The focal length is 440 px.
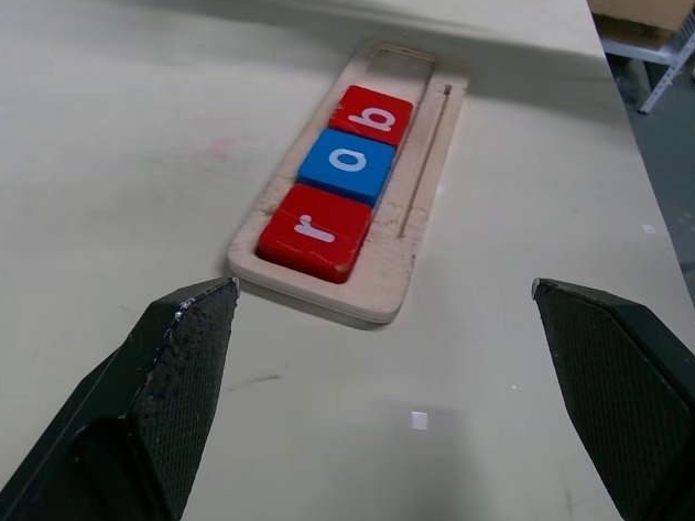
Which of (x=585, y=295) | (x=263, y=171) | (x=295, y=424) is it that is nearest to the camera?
(x=585, y=295)

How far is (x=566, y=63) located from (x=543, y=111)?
0.216 feet

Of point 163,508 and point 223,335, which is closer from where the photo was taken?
point 163,508

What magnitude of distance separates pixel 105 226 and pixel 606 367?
6.35 inches

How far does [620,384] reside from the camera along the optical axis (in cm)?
7.1

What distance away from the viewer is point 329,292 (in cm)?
14.4

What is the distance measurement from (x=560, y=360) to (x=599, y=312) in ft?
0.07

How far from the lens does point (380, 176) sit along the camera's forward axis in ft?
0.56

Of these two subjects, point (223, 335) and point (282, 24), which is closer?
point (223, 335)

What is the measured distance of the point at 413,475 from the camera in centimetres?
11.8

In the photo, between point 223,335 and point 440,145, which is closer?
point 223,335

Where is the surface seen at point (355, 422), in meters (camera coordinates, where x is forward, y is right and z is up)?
(0.125, 0.002, -0.047)

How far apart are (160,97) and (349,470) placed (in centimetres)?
18.5

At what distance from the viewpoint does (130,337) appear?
0.07m

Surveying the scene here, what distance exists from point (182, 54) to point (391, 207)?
14.9 centimetres

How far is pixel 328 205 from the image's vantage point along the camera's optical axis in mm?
159

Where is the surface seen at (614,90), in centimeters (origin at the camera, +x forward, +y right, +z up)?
(25.6, 15.8, 10.1)

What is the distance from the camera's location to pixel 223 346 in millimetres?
94

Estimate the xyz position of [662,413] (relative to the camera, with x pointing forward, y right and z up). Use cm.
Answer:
(6.2, 4.6, -2.2)

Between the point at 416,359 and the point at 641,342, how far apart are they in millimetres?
78

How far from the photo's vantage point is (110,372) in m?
0.06

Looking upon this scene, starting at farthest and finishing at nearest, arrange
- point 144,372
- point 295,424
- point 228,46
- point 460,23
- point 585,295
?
point 460,23, point 228,46, point 295,424, point 585,295, point 144,372

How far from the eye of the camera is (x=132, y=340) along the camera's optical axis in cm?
6.7
